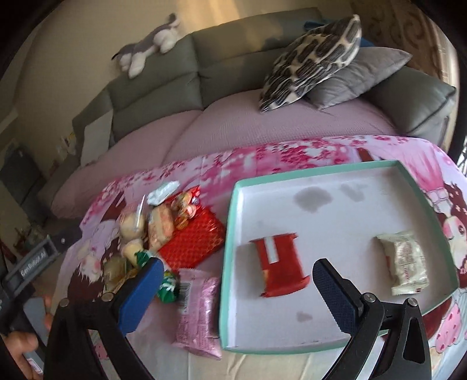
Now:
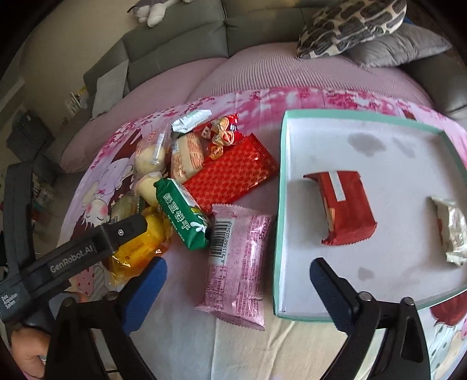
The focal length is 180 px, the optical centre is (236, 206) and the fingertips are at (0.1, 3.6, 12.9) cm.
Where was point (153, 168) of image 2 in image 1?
[135, 235]
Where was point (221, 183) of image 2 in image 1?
[186, 250]
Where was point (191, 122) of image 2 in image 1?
[162, 194]
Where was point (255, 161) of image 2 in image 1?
[210, 231]
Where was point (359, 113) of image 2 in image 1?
[306, 169]
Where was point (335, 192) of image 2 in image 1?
[269, 256]
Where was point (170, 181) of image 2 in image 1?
[146, 253]
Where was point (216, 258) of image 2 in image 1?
[181, 309]
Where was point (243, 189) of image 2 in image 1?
[203, 254]
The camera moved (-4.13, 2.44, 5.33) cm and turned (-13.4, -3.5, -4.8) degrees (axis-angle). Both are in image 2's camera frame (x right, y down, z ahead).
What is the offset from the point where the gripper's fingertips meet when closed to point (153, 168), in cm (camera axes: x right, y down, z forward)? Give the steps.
Same point in image 1: (135, 235)
Lens distortion: too large to triangulate
Estimated depth ≈ 24.1 cm
Right of the camera ≈ -12.2 cm
Down from the camera ≈ -5.6 cm
Offset = (right, down, depth) − fingertips = (-12.2, -5.6, 24.1) − (0.1, 3.6, 12.9) = (-12.3, -9.2, 11.2) cm
Between the fingers? no
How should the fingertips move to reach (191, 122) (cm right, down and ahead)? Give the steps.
Same point in image 1: (162, 194)
Lens distortion: too large to triangulate
Estimated depth ≈ 24.5 cm
Right of the camera ≈ -6.9 cm
Down from the camera ≈ -12.7 cm
Offset = (right, down, depth) − fingertips = (-6.9, -12.7, 24.5) − (0.1, 3.6, 12.9) = (-7.0, -16.3, 11.6) cm
Between the fingers? no
